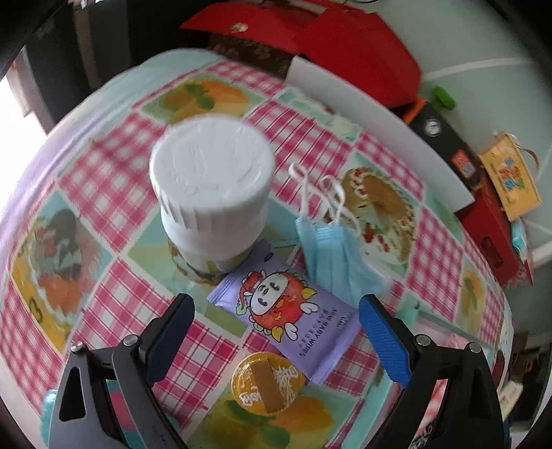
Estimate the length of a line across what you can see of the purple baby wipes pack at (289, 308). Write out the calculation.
Real size ≈ 4.7 cm
Edges: (267, 337), (309, 282)
Size in pixels = √((309 - 267)² + (337 - 282)²) = 69 px
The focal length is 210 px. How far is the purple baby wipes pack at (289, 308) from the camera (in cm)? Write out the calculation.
Depth = focal length · real size / size in pixels = 210 · 4.7 / 69 = 14.3 cm
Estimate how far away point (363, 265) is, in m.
0.167
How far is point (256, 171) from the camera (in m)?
0.075
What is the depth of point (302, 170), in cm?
20.0
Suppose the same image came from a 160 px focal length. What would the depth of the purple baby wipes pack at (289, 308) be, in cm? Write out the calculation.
Depth = focal length · real size / size in pixels = 160 · 4.7 / 69 = 10.9 cm
